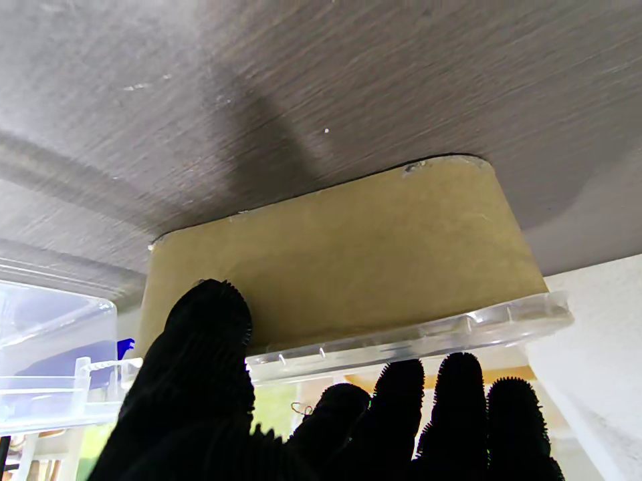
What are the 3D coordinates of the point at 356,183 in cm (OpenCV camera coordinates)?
(1.0, -1.6, 10.1)

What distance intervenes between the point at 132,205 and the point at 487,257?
0.105m

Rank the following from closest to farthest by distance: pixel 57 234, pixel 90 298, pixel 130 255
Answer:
pixel 57 234
pixel 130 255
pixel 90 298

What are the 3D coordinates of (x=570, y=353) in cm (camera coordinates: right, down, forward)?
(17.9, 8.1, 25.2)

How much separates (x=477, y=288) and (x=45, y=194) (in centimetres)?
12.2

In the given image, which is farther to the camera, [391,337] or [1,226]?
[1,226]

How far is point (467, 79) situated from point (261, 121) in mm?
48

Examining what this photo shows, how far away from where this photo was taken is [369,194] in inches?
3.91

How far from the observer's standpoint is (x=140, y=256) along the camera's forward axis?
15.7cm

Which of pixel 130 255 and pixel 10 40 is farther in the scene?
pixel 130 255

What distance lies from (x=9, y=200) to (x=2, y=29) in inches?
2.57

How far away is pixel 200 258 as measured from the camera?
11.3 cm

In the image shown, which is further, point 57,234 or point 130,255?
point 130,255

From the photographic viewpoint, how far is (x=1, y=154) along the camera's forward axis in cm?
9.2

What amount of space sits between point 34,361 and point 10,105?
0.134 m

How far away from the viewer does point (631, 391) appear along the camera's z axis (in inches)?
8.93

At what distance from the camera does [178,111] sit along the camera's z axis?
0.084 metres

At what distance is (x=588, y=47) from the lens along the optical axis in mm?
77

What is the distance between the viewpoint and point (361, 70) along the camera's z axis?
7.7 cm

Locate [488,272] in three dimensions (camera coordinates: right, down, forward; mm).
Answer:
(40, 8, 85)

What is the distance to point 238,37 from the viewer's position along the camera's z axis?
0.225 feet

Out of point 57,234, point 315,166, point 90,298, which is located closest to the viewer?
point 315,166

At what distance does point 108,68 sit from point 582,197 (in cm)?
16.6
